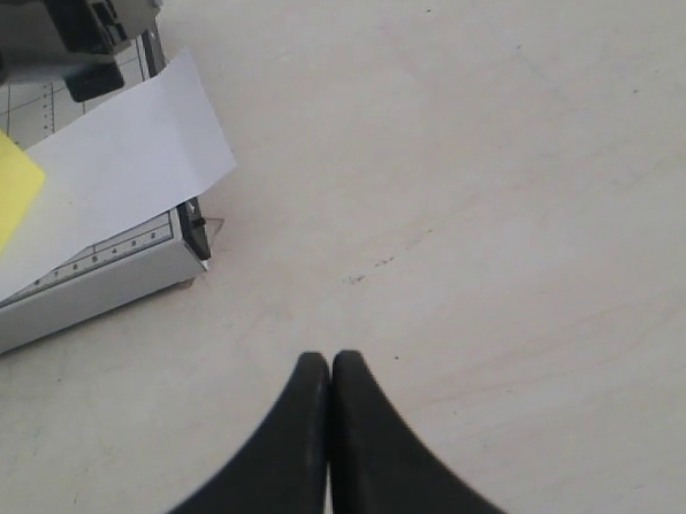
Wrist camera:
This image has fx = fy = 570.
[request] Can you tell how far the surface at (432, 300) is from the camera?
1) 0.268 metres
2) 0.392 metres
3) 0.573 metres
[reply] 1
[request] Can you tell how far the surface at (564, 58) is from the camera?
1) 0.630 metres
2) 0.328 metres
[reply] 2
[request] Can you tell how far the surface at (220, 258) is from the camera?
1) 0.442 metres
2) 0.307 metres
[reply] 2
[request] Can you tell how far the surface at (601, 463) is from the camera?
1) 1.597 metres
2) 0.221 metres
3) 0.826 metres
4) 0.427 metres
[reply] 2
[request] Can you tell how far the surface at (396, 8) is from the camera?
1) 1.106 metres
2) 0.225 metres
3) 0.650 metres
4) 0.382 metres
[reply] 4
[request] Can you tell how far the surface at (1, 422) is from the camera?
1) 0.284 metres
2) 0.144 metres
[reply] 1
